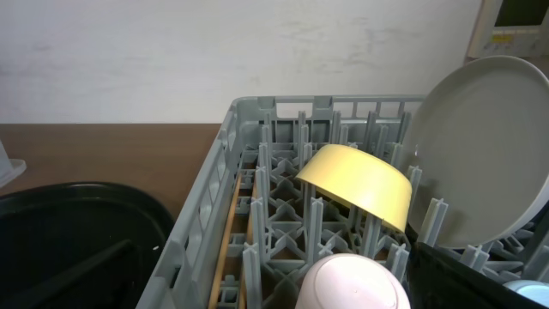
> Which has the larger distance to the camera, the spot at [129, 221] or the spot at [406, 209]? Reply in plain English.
It's the spot at [129, 221].
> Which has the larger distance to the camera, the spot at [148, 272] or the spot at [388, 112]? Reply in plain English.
It's the spot at [388, 112].
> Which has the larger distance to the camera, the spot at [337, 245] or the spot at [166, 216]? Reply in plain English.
It's the spot at [166, 216].
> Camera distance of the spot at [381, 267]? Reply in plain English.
Looks like 16.3 cm.
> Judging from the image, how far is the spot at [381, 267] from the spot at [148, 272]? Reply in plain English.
About 23.7 cm apart.
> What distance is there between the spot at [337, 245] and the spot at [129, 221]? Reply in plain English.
About 26.1 cm.
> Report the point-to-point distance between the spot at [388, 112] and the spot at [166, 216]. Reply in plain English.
Estimated: 35.9 cm.
